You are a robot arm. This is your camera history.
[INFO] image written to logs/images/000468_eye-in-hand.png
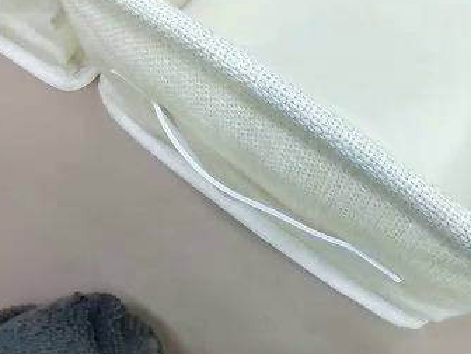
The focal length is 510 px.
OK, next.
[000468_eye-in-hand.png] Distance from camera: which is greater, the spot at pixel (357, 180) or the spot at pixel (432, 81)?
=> the spot at pixel (432, 81)
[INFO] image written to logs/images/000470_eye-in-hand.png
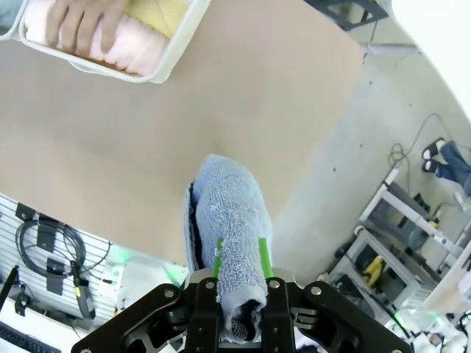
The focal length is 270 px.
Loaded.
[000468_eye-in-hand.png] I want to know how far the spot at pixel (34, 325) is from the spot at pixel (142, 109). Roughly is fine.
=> approximately 0.11 metres
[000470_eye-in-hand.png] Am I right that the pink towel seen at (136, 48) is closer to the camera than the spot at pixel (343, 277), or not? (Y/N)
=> Y
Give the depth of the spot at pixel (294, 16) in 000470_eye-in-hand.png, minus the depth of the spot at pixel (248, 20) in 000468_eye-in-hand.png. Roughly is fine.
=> 0.13 metres
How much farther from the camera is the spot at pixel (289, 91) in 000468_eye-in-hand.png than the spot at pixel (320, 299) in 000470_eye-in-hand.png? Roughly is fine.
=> 0.03 metres
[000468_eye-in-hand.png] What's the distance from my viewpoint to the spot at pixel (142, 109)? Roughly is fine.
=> approximately 0.22 metres
